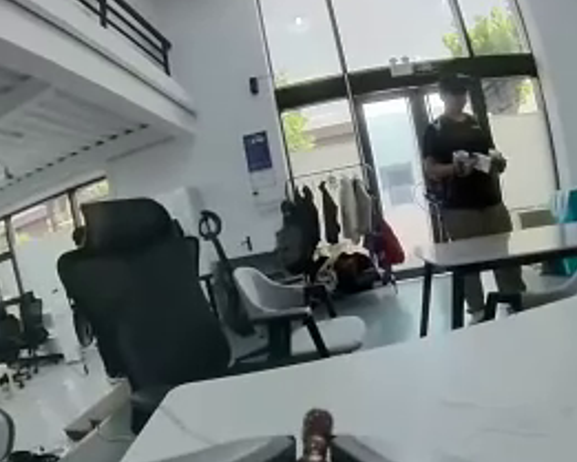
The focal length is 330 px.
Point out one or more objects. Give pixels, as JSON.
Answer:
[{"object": "spoon", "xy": [315, 456]}]

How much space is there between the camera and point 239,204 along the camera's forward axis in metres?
4.045

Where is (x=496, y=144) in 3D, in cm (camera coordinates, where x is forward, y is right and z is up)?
(381.7, 259.9, 116.4)

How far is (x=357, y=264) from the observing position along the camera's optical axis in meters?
3.752

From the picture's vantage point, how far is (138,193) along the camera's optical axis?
424.4cm

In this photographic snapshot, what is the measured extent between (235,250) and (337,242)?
1227 millimetres

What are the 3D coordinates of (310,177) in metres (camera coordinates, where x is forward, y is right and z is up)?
(4.085, 0.265, 0.648)

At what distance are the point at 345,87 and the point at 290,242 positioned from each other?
205.1 cm

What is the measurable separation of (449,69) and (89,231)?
174.33 inches

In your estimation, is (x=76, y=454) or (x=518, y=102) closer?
(x=76, y=454)

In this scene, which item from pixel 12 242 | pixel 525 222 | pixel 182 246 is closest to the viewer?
pixel 182 246

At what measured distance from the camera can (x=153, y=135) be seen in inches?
163.13

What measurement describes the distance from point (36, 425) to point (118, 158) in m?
3.311

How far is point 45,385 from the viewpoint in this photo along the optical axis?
326.4cm

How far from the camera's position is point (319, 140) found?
4.121 meters

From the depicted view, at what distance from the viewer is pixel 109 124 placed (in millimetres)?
3799

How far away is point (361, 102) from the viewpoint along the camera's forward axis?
13.303 feet

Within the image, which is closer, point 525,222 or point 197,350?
point 197,350
